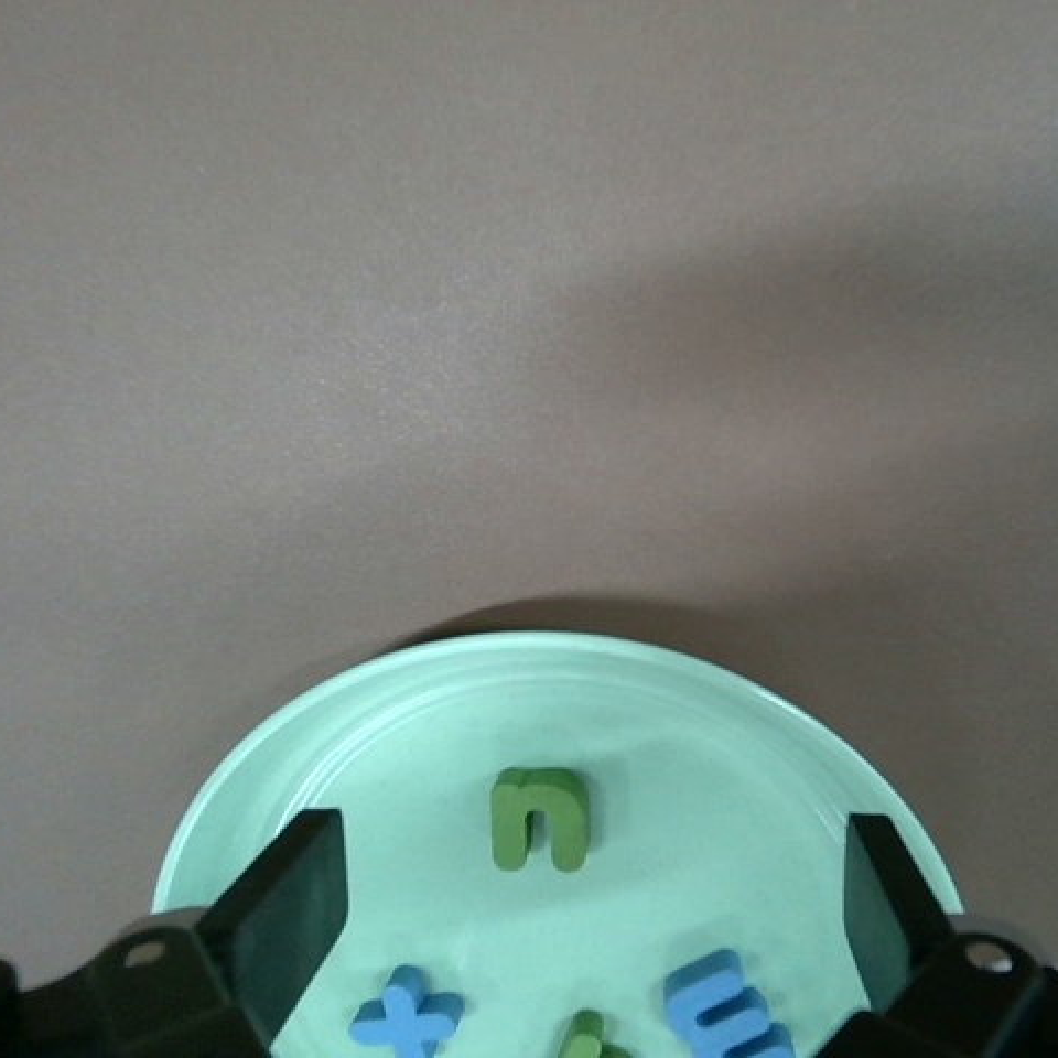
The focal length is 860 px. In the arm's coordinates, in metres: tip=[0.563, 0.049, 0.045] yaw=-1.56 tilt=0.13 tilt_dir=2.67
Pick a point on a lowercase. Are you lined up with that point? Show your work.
Lowercase: pixel (536, 785)
Spot straight below the gripper: (617, 752)
Gap right in the image ≈ -0.019 m
Gap up in the image ≈ -0.006 m
Image right, in the arm's axes = (cos(yaw), sin(yaw)) = (cos(-1.56), sin(-1.56)) = (0.011, -1.000)
Image up, in the arm's axes = (-sin(yaw), cos(yaw)) = (1.000, 0.011)
Move = gap right × image right + gap up × image up = -0.019 × (0.011, -1.000) + (-0.006) × (1.000, 0.011) = (-0.006, 0.019) m
Target = tip + move = (0.563, 0.049) + (-0.006, 0.019) = (0.557, 0.068) m
Length of the move = √((-0.006)² + 0.019²) = 0.01992 m
Lined up (within 0.02 m)? 0.01992 < 0.02, so yes
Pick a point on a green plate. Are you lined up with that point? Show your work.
Green plate: pixel (708, 730)
Spot straight below the gripper: (617, 752)
Gap right in the image ≈ 0.022 m
Gap up in the image ≈ 0.006 m
Image right, in the arm's axes = (cos(yaw), sin(yaw)) = (cos(-1.56), sin(-1.56)) = (0.011, -1.000)
Image up, in the arm's axes = (-sin(yaw), cos(yaw)) = (1.000, 0.011)
Move = gap right × image right + gap up × image up = 0.022 × (0.011, -1.000) + 0.006 × (1.000, 0.011) = (0.006, -0.022) m
Target = tip + move = (0.563, 0.049) + (0.006, -0.022) = (0.569, 0.027) m
Length of the move = √(0.006² + (-0.022)²) = 0.023 m
Lined up (within 0.02 m)? 0.023 ≥ 0.02, so no
